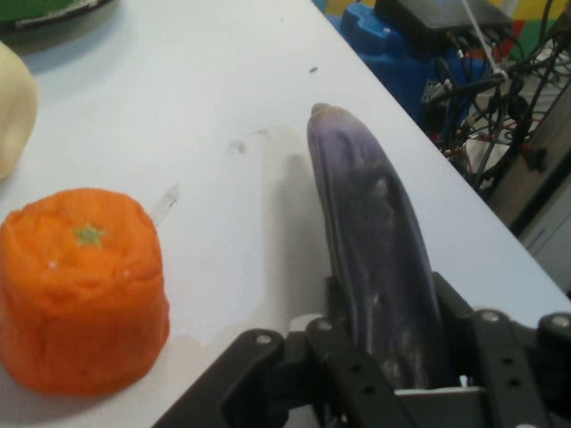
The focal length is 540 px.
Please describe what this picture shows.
A black gripper is positioned at a dark purple eggplant on a white table, with an orange fruit-like object to the left and a tangle of cables in the background.
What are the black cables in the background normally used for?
Carrying electrical power or data.
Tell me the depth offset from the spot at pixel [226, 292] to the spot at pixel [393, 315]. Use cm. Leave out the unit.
-5.9
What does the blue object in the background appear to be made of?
It appears to be made of plastic.
